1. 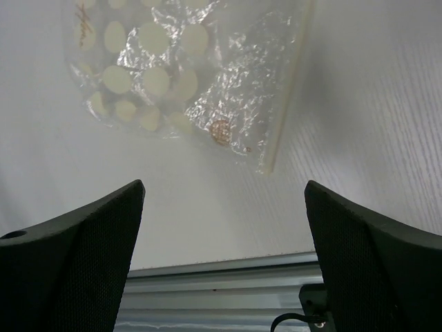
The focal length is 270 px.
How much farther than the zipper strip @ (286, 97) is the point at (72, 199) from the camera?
16.4 cm.
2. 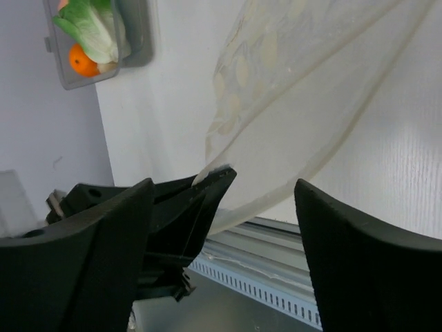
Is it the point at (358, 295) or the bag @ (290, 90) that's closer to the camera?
The point at (358, 295).
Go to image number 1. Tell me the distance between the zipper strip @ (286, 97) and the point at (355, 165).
9.4 cm.
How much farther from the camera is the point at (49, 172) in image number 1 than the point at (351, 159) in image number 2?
12.6 cm.
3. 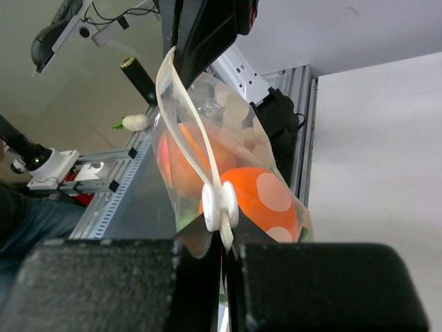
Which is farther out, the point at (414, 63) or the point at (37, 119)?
The point at (37, 119).
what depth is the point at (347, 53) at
71.5 cm.
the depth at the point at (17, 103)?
148.4 cm.
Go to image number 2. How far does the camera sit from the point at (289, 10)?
33.8 cm.
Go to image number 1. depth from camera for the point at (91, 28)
35.5 cm.
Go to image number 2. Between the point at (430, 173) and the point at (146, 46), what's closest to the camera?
The point at (430, 173).
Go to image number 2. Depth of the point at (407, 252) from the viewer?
6.1 cm.
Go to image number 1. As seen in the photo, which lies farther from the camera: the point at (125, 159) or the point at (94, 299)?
The point at (125, 159).
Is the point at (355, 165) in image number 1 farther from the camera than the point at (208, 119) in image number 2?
No.
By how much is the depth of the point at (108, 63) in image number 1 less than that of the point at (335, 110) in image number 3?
27.4 cm.
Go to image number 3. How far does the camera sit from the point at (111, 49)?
157.5 cm.
